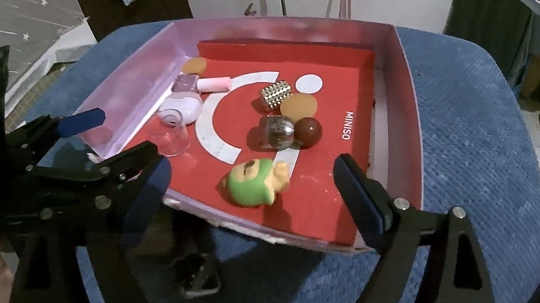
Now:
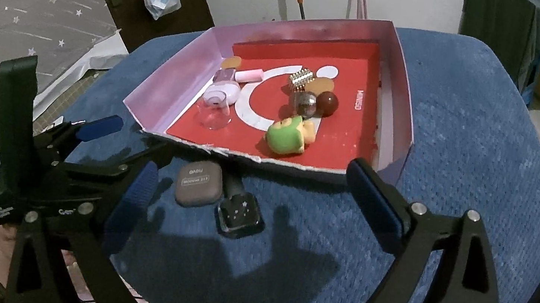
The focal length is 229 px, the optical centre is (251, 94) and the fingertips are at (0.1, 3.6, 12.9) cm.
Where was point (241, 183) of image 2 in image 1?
[198, 240]
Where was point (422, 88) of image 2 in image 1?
[423, 109]
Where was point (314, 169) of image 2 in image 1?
[287, 243]
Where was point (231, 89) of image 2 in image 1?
[191, 105]
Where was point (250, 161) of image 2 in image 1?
[206, 220]
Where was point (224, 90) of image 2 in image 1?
[181, 107]
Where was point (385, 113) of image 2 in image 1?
[379, 145]
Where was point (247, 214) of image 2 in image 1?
[205, 280]
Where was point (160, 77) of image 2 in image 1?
[118, 78]
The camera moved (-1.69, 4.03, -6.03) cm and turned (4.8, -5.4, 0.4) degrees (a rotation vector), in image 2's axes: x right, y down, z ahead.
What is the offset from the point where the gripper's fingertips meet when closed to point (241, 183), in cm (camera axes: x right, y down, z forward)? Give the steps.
Same point in image 1: (198, 240)
Lens distortion: too large to triangulate
Depth ≈ 20.5 cm
Right of the camera ≈ -0.9 cm
Down from the camera ≈ 8.4 cm
Offset = (right, down, depth) - fingertips = (-0.9, 8.4, 20.5) - (0.1, 3.6, 12.9) = (-1.0, 4.8, 7.6) cm
Would closing now pinch that exact spot? no
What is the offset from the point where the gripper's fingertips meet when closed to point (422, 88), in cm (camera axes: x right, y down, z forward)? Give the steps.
Same point in image 1: (423, 109)
Lens distortion: too large to triangulate
Depth ≈ 24.4 cm
Right of the camera ≈ 22.9 cm
Down from the camera ≈ -0.9 cm
Offset = (right, down, depth) - fingertips = (22.9, -0.9, 24.4) - (0.1, 3.6, 12.9) = (22.8, -4.5, 11.5) cm
Would closing now pinch that exact spot? no
